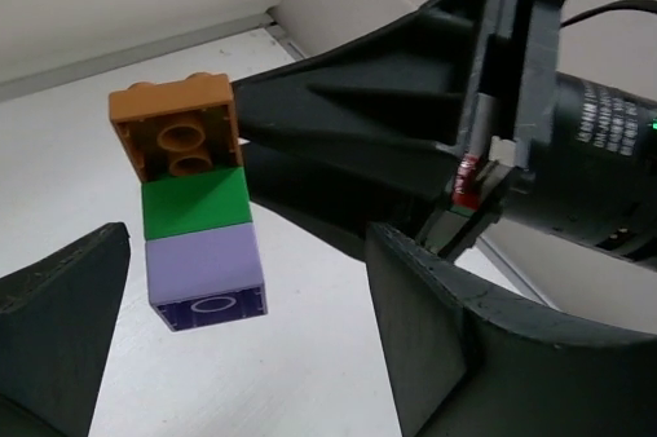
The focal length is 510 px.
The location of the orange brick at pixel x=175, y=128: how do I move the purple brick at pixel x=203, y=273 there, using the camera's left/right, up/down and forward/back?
0.8 centimeters to the left, then 4.0 centimeters up, then 0.4 centimeters forward

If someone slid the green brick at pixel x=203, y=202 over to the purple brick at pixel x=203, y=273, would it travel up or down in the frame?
down

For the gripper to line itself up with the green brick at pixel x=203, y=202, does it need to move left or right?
left

